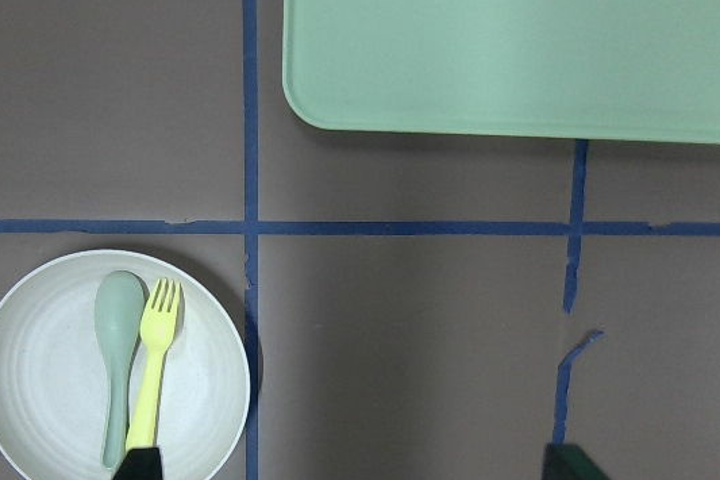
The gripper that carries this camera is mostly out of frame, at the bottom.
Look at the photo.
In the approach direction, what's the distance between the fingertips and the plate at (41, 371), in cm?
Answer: The plate at (41, 371) is 30.8 cm ahead.
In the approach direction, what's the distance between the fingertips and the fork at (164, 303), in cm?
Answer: The fork at (164, 303) is 29.6 cm ahead.
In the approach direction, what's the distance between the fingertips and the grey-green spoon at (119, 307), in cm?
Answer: The grey-green spoon at (119, 307) is 29.5 cm ahead.
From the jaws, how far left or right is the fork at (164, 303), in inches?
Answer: Approximately 4.7 in to the left.
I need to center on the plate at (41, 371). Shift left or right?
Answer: It's left for the plate at (41, 371).
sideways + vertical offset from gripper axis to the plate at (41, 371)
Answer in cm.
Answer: It's 22.0 cm to the left and 7.4 cm down.
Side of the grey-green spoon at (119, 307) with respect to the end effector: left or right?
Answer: I'm going with left.
